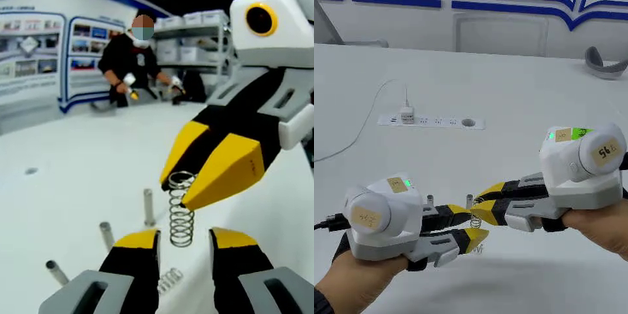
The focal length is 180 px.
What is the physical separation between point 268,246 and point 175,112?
1.025 meters

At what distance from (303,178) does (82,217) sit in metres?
0.483

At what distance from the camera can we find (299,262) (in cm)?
15.0

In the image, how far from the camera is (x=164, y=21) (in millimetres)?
2191

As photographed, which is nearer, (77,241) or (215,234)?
(215,234)

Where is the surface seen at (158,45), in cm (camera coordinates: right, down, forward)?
(-2.3, -188.3, 267.9)

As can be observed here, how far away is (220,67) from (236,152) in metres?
2.145

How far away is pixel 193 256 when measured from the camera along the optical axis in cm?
19.6

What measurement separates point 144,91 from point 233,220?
1455mm

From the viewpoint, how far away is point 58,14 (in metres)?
1.420

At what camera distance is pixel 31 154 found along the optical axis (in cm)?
47.2

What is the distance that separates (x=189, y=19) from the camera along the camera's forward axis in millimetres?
1979

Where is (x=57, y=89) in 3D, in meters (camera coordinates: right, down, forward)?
(-1.236, -0.784, 1.864)

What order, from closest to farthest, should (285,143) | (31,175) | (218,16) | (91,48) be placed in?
(285,143) → (31,175) → (218,16) → (91,48)

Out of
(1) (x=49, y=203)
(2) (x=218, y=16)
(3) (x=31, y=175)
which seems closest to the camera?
(1) (x=49, y=203)

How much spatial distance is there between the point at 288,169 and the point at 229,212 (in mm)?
269

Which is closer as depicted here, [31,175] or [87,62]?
[31,175]

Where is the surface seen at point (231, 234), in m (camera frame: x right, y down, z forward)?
(0.039, 0.043, 0.087)

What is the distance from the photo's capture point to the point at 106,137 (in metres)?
0.631

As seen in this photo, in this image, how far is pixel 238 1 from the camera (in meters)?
0.092

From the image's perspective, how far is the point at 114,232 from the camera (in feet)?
0.772

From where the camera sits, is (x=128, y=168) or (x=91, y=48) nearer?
(x=128, y=168)

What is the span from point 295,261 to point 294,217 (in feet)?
0.324
